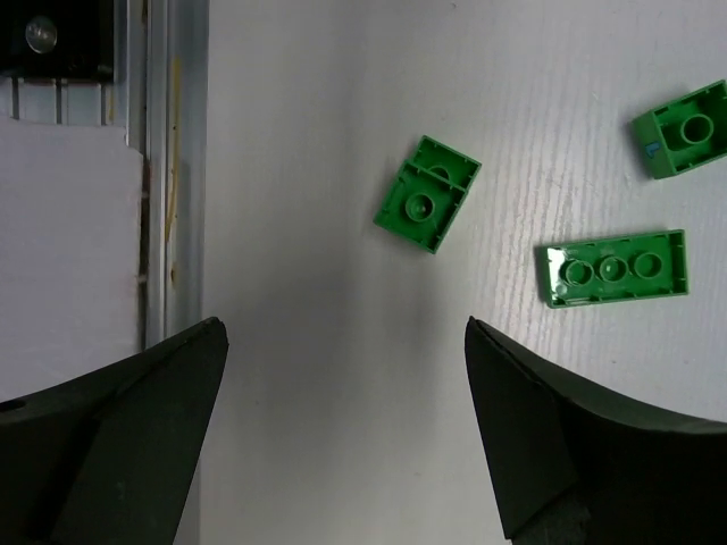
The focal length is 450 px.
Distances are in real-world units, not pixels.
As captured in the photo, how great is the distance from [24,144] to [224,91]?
0.13m

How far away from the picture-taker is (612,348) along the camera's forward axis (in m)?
0.23

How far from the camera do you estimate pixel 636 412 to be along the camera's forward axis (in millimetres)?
75

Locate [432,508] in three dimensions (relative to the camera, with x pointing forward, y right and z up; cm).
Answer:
(25.5, 3.9, -13.2)

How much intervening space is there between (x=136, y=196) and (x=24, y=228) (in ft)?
0.27

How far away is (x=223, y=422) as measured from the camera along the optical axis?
10.66 inches

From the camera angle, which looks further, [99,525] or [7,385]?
[7,385]

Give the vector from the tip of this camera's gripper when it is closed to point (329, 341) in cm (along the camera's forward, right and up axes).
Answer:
(10.4, -1.3, -1.9)

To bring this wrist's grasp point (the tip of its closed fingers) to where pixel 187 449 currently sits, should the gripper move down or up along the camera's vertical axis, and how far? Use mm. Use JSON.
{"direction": "down", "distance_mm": 29}

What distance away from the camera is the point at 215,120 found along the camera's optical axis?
25.1cm

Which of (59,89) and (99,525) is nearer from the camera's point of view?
(99,525)

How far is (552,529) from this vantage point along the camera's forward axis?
82 millimetres

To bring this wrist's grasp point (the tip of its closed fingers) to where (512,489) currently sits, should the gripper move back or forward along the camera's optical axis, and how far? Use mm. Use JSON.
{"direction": "back", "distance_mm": 47}

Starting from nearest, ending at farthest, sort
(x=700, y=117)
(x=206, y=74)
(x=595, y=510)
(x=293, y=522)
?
1. (x=595, y=510)
2. (x=700, y=117)
3. (x=206, y=74)
4. (x=293, y=522)

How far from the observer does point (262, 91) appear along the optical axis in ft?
0.80

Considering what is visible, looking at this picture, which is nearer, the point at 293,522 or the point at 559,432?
the point at 559,432

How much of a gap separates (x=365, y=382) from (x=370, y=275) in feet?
0.20

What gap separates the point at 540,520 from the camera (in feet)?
0.29

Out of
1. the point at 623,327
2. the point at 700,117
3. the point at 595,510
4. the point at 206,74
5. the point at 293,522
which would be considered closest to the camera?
the point at 595,510

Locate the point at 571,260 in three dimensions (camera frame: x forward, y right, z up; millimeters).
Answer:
(219, 103, 9)

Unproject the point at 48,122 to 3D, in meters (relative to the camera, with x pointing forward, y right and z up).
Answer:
(0.266, -0.191, 0.095)

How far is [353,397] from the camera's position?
255 millimetres

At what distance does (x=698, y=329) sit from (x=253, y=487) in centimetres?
26.3

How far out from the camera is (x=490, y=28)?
22.2cm

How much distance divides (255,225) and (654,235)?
20.5 centimetres

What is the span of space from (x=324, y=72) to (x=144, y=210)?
0.436ft

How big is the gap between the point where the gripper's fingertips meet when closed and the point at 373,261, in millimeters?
99
